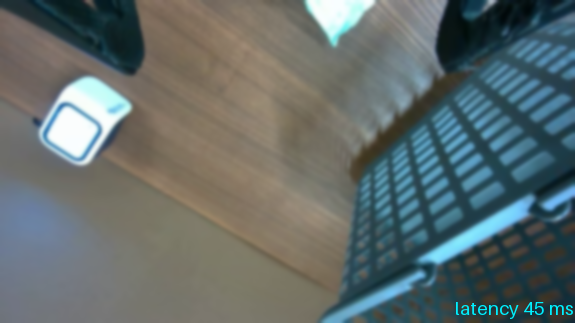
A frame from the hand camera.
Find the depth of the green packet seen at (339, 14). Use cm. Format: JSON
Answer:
{"result_cm": 35.3}
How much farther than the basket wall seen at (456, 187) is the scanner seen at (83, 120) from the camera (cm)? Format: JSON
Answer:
{"result_cm": 21.3}
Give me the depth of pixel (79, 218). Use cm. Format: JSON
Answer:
{"result_cm": 50.1}
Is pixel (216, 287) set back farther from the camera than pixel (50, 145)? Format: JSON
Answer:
{"result": true}
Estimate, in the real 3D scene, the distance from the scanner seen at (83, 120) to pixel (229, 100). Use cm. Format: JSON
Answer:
{"result_cm": 23.9}
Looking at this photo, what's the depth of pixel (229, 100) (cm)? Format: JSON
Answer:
{"result_cm": 48.1}
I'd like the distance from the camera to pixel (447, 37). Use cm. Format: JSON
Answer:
{"result_cm": 9.0}
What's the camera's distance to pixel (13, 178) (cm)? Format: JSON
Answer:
{"result_cm": 48.1}
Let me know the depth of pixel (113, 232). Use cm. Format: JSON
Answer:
{"result_cm": 51.8}
